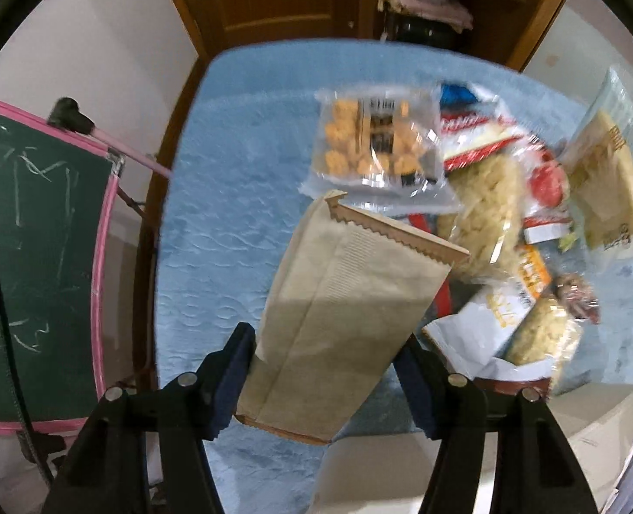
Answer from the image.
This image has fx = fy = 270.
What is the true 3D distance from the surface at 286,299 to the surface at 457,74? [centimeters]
Approximately 30.2cm.
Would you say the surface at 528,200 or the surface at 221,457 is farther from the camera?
The surface at 221,457.
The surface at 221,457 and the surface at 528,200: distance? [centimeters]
Approximately 29.4cm.
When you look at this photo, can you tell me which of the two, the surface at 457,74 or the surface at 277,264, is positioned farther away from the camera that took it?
The surface at 457,74.
